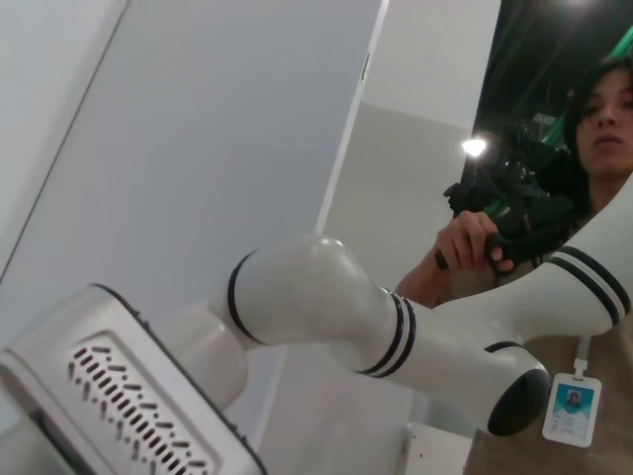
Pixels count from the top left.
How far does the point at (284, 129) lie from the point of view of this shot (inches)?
I'd estimate 35.8 in.

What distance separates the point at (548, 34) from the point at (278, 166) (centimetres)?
Approximately 497.8 cm.

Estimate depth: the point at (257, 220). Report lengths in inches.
Somewhere near 33.6 in.

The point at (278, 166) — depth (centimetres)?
88.5 cm from the camera.

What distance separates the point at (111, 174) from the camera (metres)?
Close to 0.868 m.

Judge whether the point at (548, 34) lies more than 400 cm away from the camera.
yes

